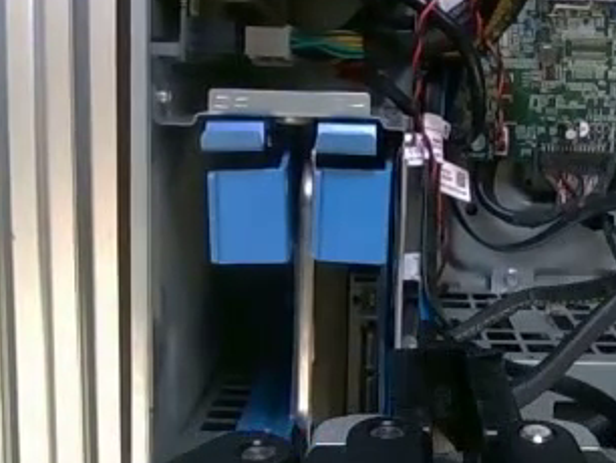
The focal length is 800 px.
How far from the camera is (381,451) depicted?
4.15 inches

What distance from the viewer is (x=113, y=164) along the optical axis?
381mm

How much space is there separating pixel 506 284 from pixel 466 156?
0.212 feet

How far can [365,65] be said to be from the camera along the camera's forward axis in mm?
301

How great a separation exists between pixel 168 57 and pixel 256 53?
0.141ft

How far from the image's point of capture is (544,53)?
0.337m

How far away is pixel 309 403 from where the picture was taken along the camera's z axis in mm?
244

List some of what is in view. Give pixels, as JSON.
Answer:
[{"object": "black disk wire", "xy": [466, 399]}]

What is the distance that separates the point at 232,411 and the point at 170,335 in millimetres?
50

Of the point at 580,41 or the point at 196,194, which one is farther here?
the point at 580,41

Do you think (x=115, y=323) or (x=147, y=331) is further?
(x=115, y=323)

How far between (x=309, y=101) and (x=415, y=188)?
0.293 ft

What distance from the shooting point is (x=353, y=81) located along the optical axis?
0.297 m

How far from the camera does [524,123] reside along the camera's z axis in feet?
1.134

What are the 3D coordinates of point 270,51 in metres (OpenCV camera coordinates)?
(-0.012, -0.060, 0.262)

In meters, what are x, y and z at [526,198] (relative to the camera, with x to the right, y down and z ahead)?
(0.100, -0.015, 0.358)

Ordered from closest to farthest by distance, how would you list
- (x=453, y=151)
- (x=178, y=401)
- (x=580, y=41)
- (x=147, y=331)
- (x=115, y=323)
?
1. (x=147, y=331)
2. (x=178, y=401)
3. (x=453, y=151)
4. (x=580, y=41)
5. (x=115, y=323)

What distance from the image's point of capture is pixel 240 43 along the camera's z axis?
23.9 centimetres
